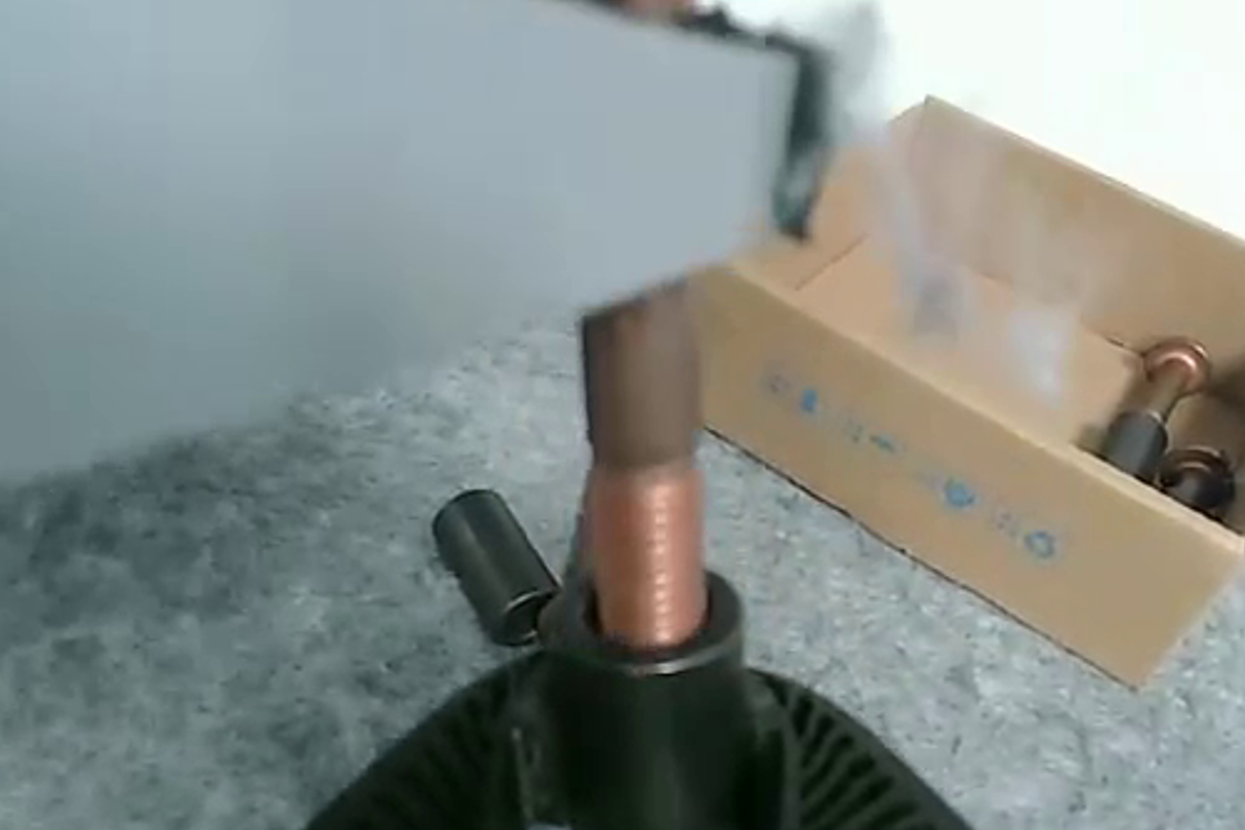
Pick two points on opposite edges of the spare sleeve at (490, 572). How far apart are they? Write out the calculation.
Real size ~ 1.8 cm
Edge pixels: (461, 591), (532, 545)
Size in pixels = sqrt((532 - 461)**2 + (591 - 545)**2) = 85 px
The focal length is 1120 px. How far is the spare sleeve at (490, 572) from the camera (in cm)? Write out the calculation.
Distance = focal length * real size / size in pixels = 1120 * 1.8 / 85 = 23.7 cm
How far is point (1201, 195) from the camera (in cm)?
43.0
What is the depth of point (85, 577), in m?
0.237
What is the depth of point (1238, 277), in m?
0.353
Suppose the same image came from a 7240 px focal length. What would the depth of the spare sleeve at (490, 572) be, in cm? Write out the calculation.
Distance = focal length * real size / size in pixels = 7240 * 1.8 / 85 = 153.3 cm
